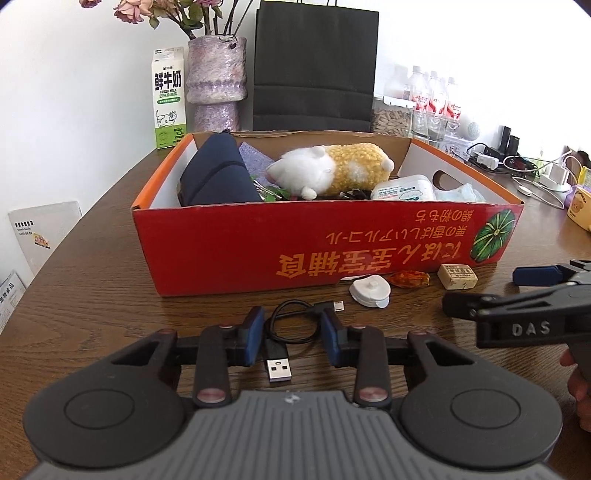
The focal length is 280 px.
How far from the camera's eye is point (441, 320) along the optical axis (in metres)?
0.178

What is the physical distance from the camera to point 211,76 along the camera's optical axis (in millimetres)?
454

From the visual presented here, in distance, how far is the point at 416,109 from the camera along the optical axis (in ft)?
1.890

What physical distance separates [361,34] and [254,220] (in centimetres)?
54.0

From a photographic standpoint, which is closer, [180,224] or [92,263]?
[180,224]

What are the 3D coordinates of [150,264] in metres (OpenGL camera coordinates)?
(-0.093, -0.012, -0.163)

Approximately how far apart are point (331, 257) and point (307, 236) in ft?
0.085

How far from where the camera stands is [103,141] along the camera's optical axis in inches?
23.31

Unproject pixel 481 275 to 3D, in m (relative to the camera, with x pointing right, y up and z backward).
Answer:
(0.182, -0.027, -0.222)

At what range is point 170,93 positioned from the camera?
1.594 ft

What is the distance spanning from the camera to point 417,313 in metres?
0.184

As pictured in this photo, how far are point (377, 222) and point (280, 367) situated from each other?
0.108m

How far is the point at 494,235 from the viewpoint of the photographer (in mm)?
208

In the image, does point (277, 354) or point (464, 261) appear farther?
point (464, 261)

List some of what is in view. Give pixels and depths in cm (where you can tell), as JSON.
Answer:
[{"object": "dark pouch", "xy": [214, 177], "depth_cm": 20.0}, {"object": "red cardboard box", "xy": [259, 251], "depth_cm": 17.1}, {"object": "vase", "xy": [216, 78], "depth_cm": 45.9}, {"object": "black USB cable", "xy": [292, 325]}, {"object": "plush toy", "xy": [332, 172], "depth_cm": 27.7}, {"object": "wipes pack", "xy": [403, 188], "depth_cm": 24.1}]

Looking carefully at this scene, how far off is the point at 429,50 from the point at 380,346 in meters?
0.812

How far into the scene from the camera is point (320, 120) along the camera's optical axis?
0.548 meters

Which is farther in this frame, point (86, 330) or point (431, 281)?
point (431, 281)
